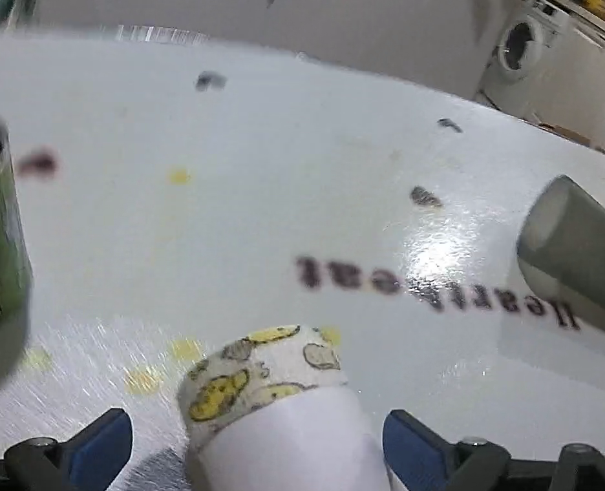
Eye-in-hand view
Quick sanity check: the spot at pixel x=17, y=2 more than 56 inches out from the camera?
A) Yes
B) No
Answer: B
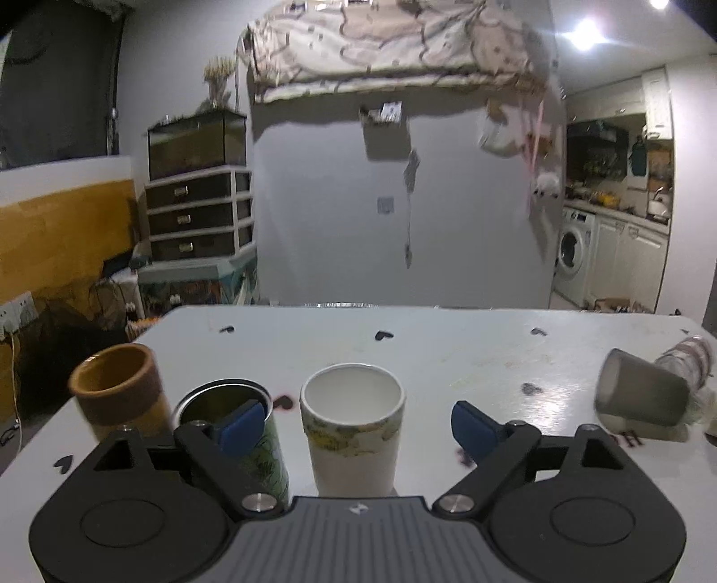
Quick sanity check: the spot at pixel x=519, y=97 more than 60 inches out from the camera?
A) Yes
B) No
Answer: B
